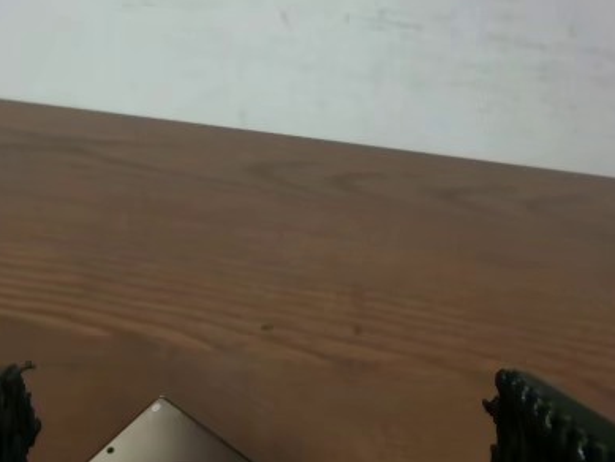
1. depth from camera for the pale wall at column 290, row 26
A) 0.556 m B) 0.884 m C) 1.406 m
A
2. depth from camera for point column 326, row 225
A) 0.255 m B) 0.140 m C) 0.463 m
C
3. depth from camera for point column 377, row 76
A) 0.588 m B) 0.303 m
A
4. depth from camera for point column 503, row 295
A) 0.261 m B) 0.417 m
B
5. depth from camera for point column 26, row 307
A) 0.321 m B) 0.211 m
A
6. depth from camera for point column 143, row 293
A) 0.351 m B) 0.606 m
A
